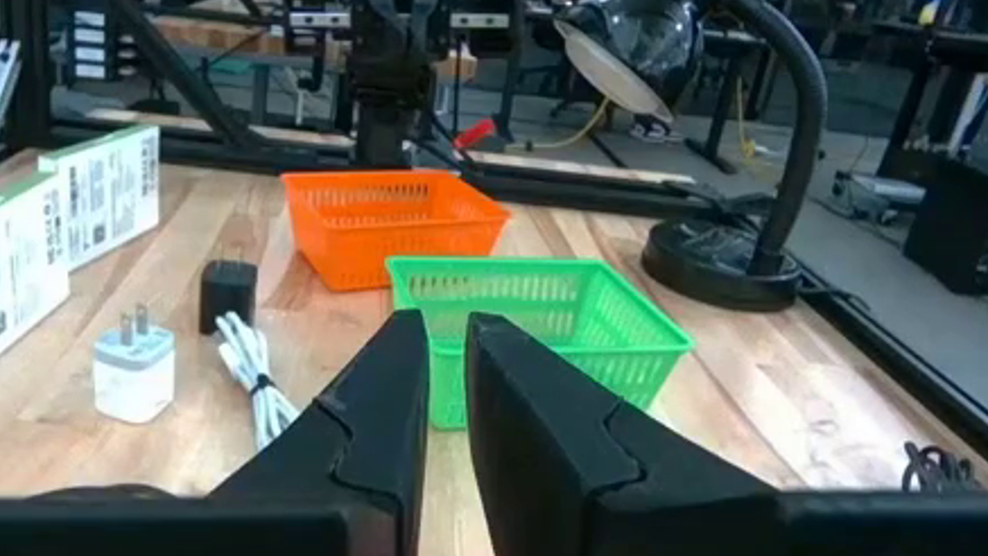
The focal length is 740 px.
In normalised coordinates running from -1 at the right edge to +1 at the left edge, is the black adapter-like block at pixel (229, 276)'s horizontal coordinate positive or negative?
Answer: positive
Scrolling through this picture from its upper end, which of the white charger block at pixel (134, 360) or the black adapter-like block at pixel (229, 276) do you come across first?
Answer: the black adapter-like block
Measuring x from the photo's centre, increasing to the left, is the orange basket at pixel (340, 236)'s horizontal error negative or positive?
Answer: positive
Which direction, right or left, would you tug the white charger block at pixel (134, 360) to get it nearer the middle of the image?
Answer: right
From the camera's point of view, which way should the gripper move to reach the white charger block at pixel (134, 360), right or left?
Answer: left
